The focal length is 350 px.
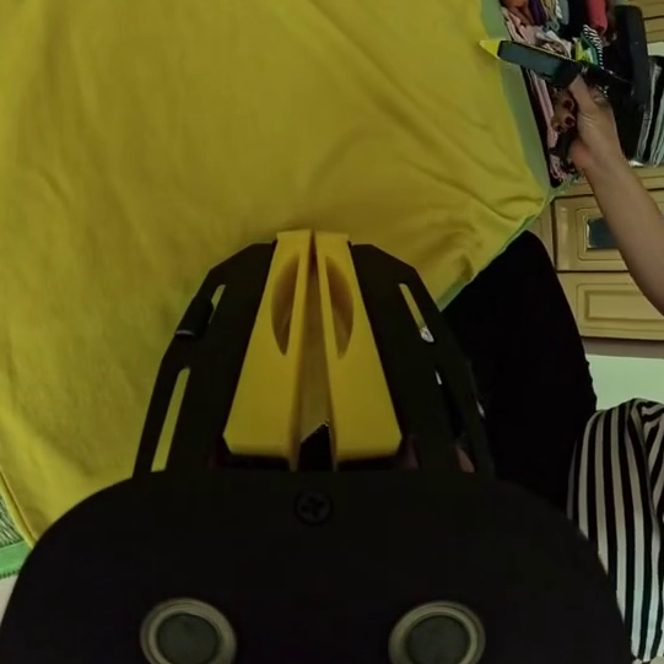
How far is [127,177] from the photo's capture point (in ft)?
0.668

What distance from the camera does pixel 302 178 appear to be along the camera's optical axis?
0.306m

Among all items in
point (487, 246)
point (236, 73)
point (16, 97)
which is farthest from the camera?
point (487, 246)

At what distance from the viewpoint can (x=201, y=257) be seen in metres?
0.254

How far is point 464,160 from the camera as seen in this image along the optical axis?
53.7 centimetres

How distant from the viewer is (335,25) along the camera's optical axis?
0.297 m

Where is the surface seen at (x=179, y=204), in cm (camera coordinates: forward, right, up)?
(23.4, -11.6, 9.3)

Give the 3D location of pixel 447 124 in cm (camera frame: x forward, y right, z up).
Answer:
(48.8, 20.0, 33.3)

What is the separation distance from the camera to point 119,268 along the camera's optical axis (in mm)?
214

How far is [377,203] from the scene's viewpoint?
383 mm

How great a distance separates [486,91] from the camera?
62.1cm

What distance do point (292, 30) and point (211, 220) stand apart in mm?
227

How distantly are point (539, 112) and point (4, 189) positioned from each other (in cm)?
162.6

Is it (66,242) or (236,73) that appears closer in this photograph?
(66,242)

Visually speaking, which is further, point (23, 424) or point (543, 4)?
point (543, 4)

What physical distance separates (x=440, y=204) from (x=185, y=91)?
1.260 feet

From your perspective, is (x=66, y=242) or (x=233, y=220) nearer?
(x=66, y=242)

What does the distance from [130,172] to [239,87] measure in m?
0.128

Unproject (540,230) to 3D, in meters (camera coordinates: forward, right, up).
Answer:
(2.290, 1.600, 0.689)

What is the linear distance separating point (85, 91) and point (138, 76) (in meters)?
0.044

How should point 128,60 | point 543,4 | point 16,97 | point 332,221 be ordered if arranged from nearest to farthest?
point 16,97 → point 128,60 → point 332,221 → point 543,4

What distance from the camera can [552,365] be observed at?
78.0cm

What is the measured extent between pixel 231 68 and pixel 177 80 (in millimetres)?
56
